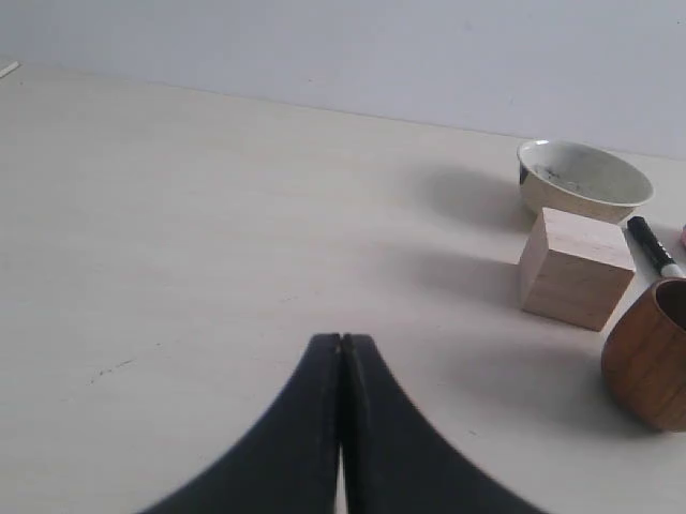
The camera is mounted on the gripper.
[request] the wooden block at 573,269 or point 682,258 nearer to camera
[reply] wooden block at 573,269
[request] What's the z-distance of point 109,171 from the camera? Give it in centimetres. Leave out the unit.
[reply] 49.6
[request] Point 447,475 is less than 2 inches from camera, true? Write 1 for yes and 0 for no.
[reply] 0
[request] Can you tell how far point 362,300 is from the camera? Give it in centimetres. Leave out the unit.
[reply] 39.1
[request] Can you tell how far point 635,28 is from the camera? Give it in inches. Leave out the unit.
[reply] 23.5
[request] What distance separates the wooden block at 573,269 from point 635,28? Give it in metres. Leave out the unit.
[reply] 0.378
